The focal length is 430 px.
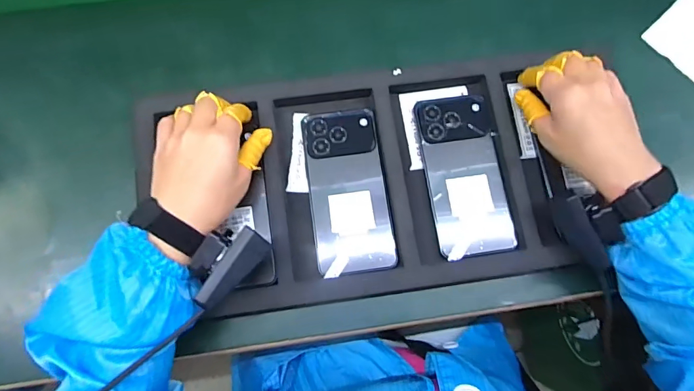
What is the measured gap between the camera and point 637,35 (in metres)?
0.466

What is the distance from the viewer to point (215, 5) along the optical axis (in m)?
0.503

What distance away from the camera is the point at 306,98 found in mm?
430

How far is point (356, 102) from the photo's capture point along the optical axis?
17.03 inches

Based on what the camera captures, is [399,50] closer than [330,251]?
No

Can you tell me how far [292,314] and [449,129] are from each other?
9.44 inches

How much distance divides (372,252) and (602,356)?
53.3 cm

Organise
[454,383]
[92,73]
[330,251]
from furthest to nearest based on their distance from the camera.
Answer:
[92,73], [330,251], [454,383]

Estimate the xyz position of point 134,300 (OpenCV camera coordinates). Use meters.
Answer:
(-0.153, 0.076, 0.308)

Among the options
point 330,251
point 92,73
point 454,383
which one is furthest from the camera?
point 92,73

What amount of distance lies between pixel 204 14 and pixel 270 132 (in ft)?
0.664

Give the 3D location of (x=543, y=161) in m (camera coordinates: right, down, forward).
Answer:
(0.195, -0.034, 0.424)

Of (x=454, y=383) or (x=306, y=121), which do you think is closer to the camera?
(x=454, y=383)

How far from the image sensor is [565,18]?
1.505ft

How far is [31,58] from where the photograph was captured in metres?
0.454

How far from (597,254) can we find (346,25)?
1.145ft

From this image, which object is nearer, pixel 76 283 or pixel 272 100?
pixel 76 283

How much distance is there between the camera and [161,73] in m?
0.459

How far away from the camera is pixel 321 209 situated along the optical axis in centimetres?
40.8

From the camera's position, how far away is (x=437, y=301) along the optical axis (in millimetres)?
417

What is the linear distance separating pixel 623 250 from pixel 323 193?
0.268 meters

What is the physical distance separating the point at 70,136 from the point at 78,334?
0.730 ft

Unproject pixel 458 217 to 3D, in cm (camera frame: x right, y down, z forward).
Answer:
(10.7, 2.1, 41.0)
